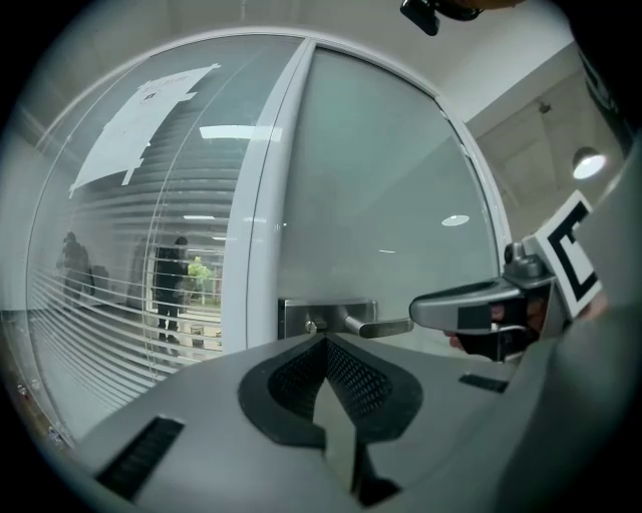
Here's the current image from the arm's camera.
**Question:** Tell me how far into the scene the spot at 256,127 sits, measured from the camera. Report lengths in inches.
**Answer:** 8 inches

**Question:** What distance separates the spot at 457,223 from the camera (inches)?
**Answer:** 15 inches

**Question:** Measure the spot at 386,208 to the handle near 350,322, straight line. Report lengths in inches.
**Answer:** 10 inches

